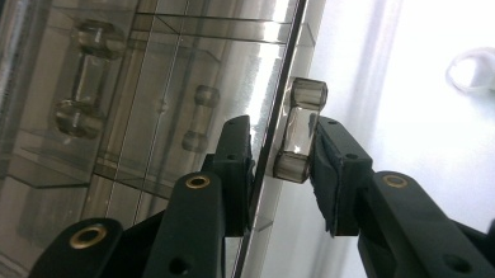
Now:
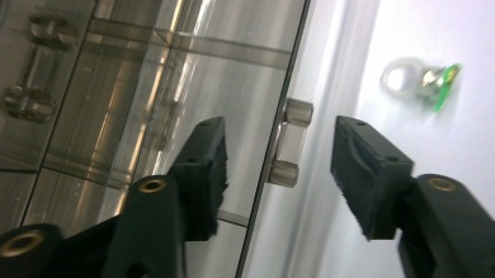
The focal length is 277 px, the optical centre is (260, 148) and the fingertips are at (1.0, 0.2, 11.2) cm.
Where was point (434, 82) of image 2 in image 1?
out of view
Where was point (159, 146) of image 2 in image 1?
[198, 148]
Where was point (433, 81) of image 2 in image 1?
out of view
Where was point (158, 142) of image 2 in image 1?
[197, 144]
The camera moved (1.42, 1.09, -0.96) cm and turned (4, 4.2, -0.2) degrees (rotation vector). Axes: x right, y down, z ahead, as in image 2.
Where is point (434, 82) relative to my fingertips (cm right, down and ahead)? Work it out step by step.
Match in image 1: out of view, so can't triangulate
Estimated depth ≈ 13.2 cm
Right of the camera = (x − centre x) × depth ÷ focal length = (434 − 260) × 13.2 ÷ 277 = 8.3 cm
Down from the camera = (y − centre y) × depth ÷ focal length = (82 − 148) × 13.2 ÷ 277 = -3.1 cm
Offset = (right, down, depth) − fingertips = (8.3, -3.1, 13.2) − (1.0, 0.2, 11.2) = (7.3, -3.3, 2.0) cm
Between the fingers? no
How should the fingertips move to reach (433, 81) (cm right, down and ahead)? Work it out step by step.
Match in image 1: out of view, so can't triangulate
Estimated depth ≈ 13.2 cm
Right of the camera ≈ 8.4 cm
Down from the camera ≈ -3.2 cm
Offset = (right, down, depth) − fingertips = (8.4, -3.2, 13.2) − (1.0, 0.2, 11.2) = (7.4, -3.4, 2.0) cm
Between the fingers? no
